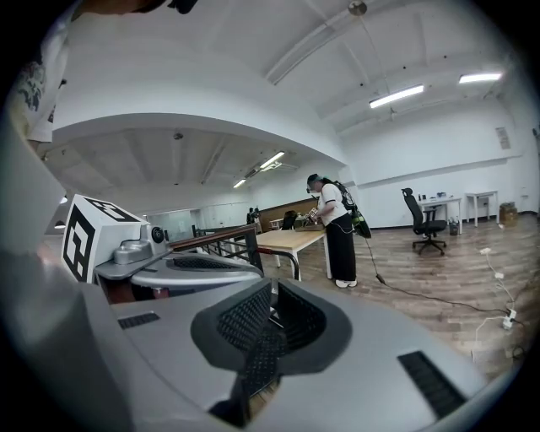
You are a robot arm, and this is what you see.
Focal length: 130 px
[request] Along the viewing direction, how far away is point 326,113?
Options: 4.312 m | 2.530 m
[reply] 2.530 m
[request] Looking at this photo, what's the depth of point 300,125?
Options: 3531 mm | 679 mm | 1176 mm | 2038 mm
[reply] 2038 mm
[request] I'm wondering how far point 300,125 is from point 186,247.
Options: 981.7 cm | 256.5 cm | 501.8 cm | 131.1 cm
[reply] 256.5 cm
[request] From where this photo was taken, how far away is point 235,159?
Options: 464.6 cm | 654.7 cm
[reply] 464.6 cm
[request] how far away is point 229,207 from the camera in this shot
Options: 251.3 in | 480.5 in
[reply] 251.3 in
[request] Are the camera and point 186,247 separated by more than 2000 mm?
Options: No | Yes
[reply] No
